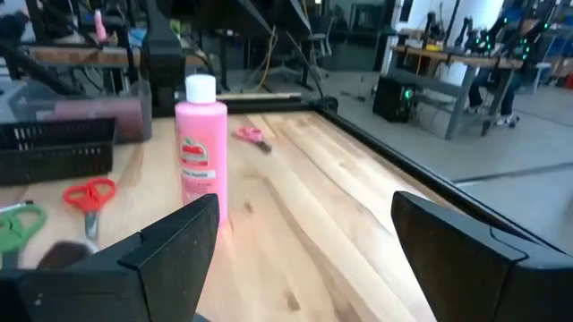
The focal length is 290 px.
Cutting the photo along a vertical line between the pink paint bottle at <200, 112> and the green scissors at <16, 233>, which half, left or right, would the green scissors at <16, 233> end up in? left
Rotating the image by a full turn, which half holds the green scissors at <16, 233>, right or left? left
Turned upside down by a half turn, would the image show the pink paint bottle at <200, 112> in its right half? yes
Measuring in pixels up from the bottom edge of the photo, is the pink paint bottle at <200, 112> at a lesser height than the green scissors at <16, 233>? no
